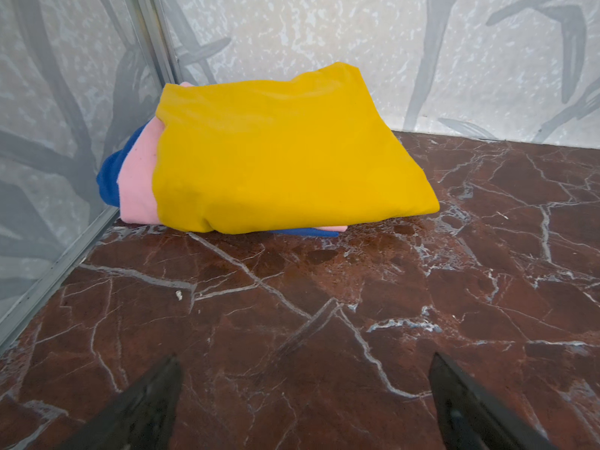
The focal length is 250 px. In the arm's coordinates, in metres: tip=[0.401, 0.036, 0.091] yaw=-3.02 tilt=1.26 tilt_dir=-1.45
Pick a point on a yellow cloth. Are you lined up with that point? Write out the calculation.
Yellow cloth: pixel (277, 155)
Where the gripper would land, going straight down: (301, 419)
Error right in the image ≈ -0.021 m
Error up in the image ≈ 0.156 m
Image right, in the arm's axes = (cos(yaw), sin(yaw)) = (cos(-3.02), sin(-3.02)) = (-0.993, -0.121)
Image up, in the arm's axes = (-sin(yaw), cos(yaw)) = (0.121, -0.993)
Move = error right × image right + error up × image up = -0.021 × (-0.993, -0.121) + 0.156 × (0.121, -0.993) = (0.040, -0.152) m
New position = tip + move = (0.401, 0.036) + (0.040, -0.152) = (0.441, -0.116) m
Distance to move = √(0.040² + (-0.152)²) = 0.157 m
Lined up (within 0.02 m)? 0.157 ≥ 0.02, so no
